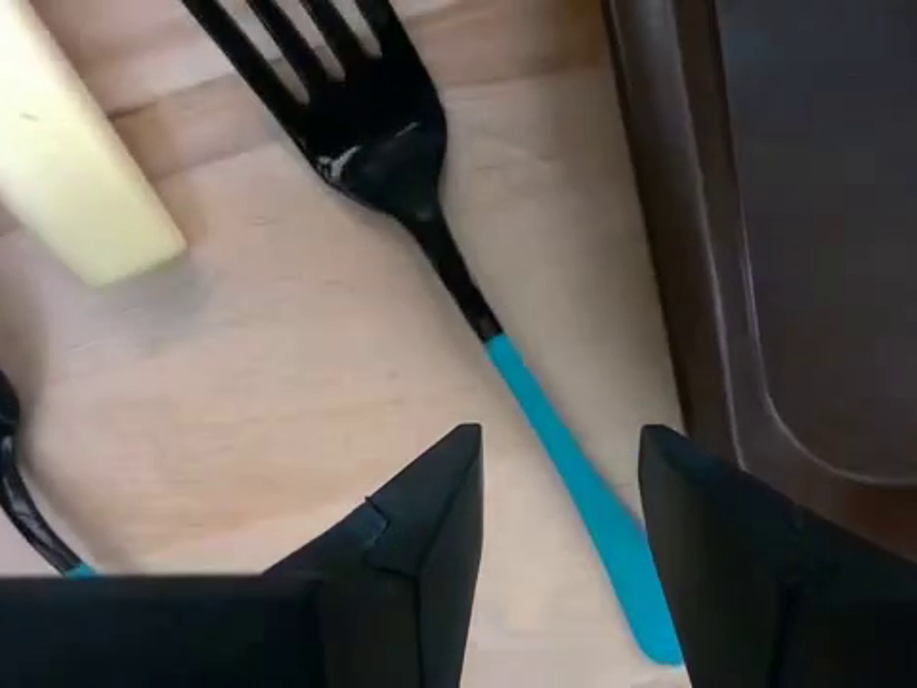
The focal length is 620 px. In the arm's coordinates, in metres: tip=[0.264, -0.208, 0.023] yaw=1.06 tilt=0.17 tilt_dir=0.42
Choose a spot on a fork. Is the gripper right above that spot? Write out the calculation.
Fork: at (365, 127)
Going straight down, the gripper lands at: (545, 389)
Error right in the image ≈ -0.032 m
Error up in the image ≈ 0.053 m
Image right, in the arm's axes = (cos(yaw), sin(yaw)) = (cos(1.06), sin(1.06)) = (0.489, 0.872)
Image up, in the arm's axes = (-sin(yaw), cos(yaw)) = (-0.872, 0.489)
Move = error right × image right + error up × image up = -0.032 × (0.489, 0.872) + 0.053 × (-0.872, 0.489) = (-0.062, -0.002) m
Target = tip + move = (0.264, -0.208) + (-0.062, -0.002) = (0.202, -0.210) m
Distance to move = √((-0.062)² + (-0.002)²) = 0.062 m
Lined up (within 0.02 m)? 0.062 ≥ 0.02, so no
